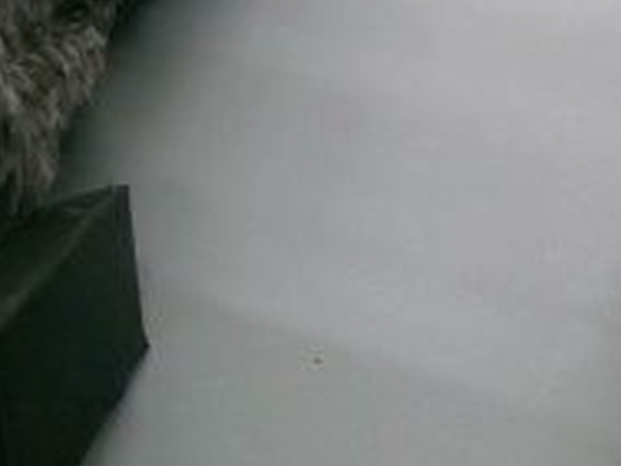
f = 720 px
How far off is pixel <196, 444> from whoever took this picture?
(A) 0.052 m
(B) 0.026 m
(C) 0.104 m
(C)
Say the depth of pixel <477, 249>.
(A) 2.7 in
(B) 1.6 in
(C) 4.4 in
(C)
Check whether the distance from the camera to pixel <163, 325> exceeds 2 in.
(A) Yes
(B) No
(A)
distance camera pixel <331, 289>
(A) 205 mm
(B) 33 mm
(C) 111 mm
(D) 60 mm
(C)
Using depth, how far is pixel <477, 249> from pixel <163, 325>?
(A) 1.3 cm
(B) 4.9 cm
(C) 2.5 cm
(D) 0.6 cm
(B)
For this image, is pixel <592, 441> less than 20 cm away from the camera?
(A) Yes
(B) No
(A)
